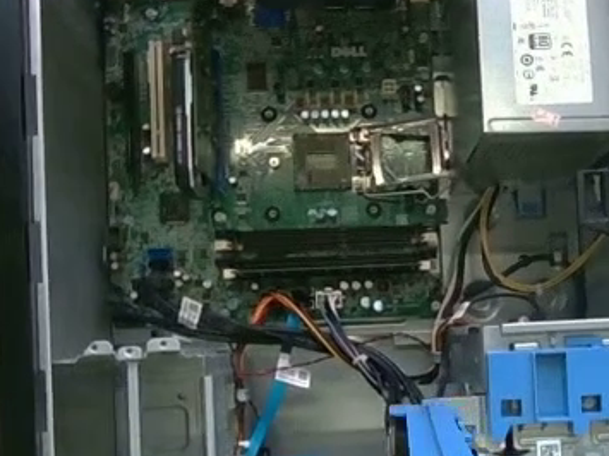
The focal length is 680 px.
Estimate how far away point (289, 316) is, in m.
0.467
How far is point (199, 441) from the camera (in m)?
0.512
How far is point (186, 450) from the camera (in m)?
0.510
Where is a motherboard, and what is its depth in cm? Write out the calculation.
Location: (278, 139)
Edges: (108, 156), (445, 156)
Apparent size = 445 - 108 = 337 px
Actual size ~ 24.7 cm
Depth = focal length * actual size / apparent size = 680 * 24.7 / 337 = 49.8 cm
